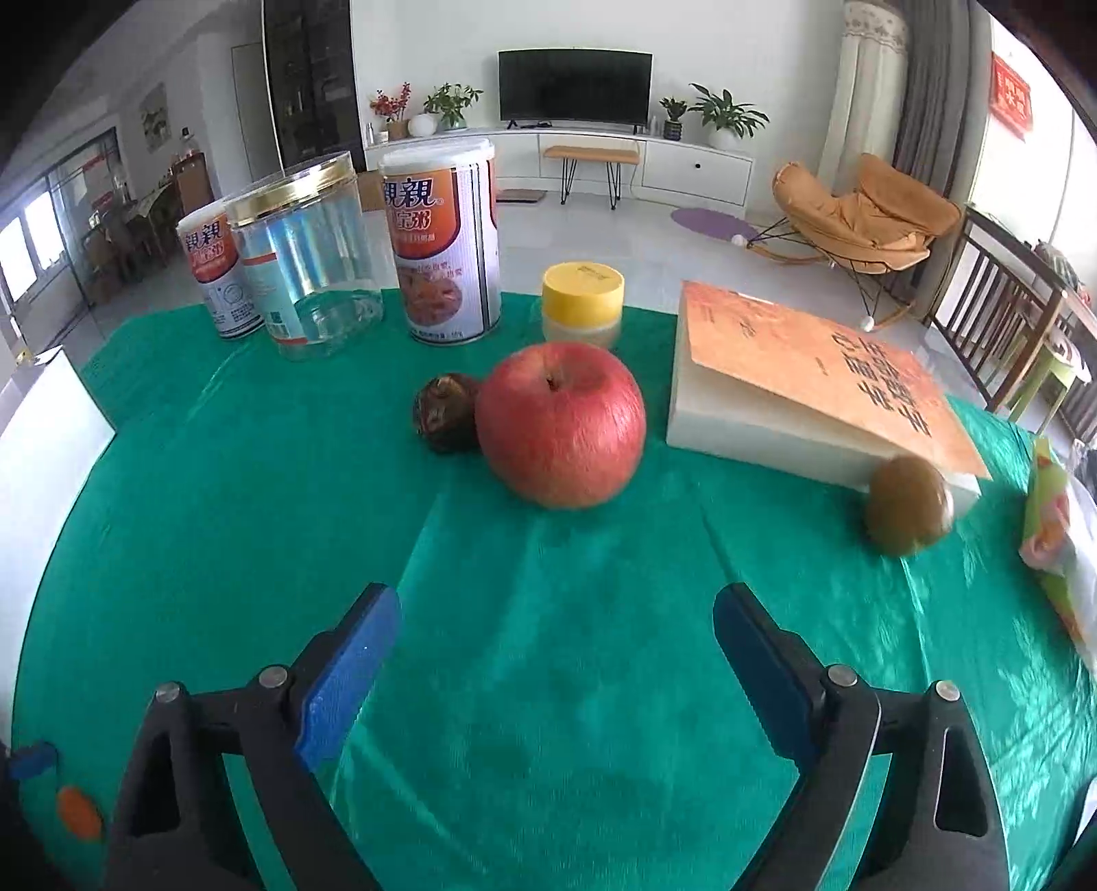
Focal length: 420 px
**If the gripper were lined up over the kiwi but meant to reach the dark brown fruit at [446, 412], which way should it shift in the image, right or left?**
left

**Trimming the picture strip by strip from its bottom, does the kiwi survive longer than the yellow-lidded jar?**
no

**If the camera's near clipping plane were pushed steadily outward, which of the yellow-lidded jar or the red apple would get clipped first?**
the red apple

**Which way should I push the yellow-lidded jar to get it closer to the kiwi: right or left, from the camera's view?**
right

**Suppose the book and the yellow-lidded jar swapped spots. In the image, which side of the book would the yellow-lidded jar then be on: left or right?**
right

**If I exchange the positions of the book and the red apple, which way does the red apple travel in this photo, left or right?**
right

